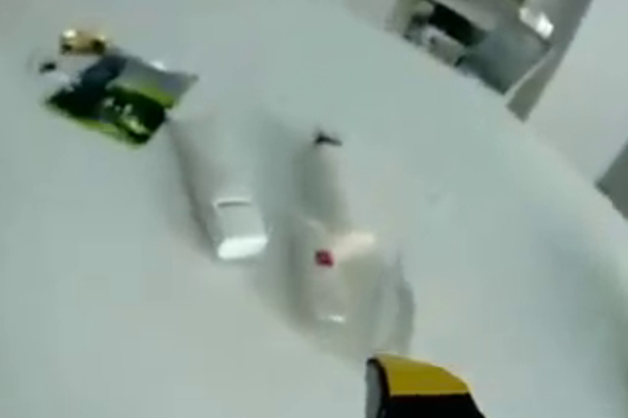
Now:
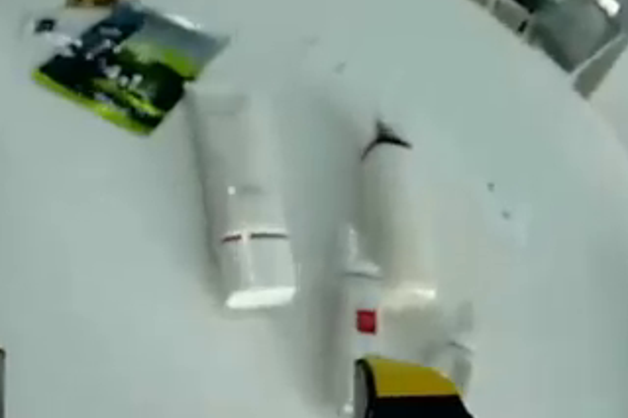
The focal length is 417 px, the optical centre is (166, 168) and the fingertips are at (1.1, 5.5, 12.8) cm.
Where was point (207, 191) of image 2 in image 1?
[192, 187]
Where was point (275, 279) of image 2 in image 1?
[251, 232]
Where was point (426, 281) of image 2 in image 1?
[367, 234]
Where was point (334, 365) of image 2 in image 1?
[303, 294]
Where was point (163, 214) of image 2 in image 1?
[159, 202]
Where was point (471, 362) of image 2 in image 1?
[414, 298]
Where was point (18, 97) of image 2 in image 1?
[29, 121]
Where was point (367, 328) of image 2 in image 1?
[324, 262]
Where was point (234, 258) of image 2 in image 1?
[218, 220]
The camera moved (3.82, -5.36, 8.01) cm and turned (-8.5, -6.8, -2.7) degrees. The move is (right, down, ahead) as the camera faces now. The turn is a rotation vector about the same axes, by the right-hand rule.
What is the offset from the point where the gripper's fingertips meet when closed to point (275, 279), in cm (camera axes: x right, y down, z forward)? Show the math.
Same point in image 1: (251, 232)
Lens distortion: small
With the camera's turn undone = (251, 232) rotated by (8.5, 6.8, 2.7) degrees = (301, 176)
Disparity in y = 176 - 279 = -103 px
Pixels from centre = 176 - 168 = 8 px
Depth = (focal length · move down - pixels from centre · move ahead) / disparity = (417 · (-5.36) - 8 · 8.01) / (-103) = (-2235.12 - 64.08) / (-103) = -2299.2 / (-103) = 22.3 cm
Right of the camera ≈ 6.1 cm
Down from the camera ≈ 6.3 cm
From the fingertips = (right, down, depth) - fingertips = (6.1, 6.3, 22.3) - (1.1, 5.5, 12.8) = (5.0, 0.8, 9.5) cm
Would the fingertips close on that exact spot? no
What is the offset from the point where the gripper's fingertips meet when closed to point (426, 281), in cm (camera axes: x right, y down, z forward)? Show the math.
Same point in image 1: (367, 234)
Lens distortion: too large to triangulate
Estimated depth ≈ 21.3 cm
Right of the camera ≈ 15.9 cm
Down from the camera ≈ 7.0 cm
From the fingertips = (right, down, depth) - fingertips = (15.9, 7.0, 21.3) - (1.1, 5.5, 12.8) = (14.8, 1.5, 8.5) cm
Would the fingertips close on that exact spot? no
